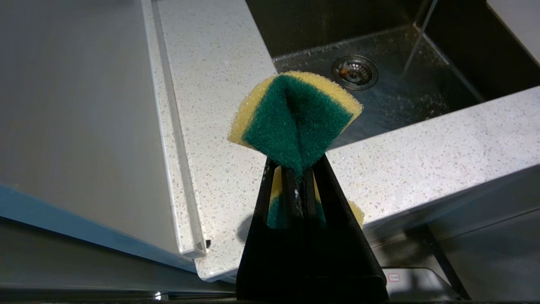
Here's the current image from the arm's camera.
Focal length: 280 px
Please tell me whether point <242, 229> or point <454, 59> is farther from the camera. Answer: point <454, 59>
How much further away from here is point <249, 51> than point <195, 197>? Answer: approx. 9.1 cm
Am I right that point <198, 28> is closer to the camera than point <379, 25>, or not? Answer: yes
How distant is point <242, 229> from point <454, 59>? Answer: approx. 70.3 cm
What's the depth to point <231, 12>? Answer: approx. 43.7 cm
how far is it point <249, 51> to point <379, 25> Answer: approx. 48.9 cm
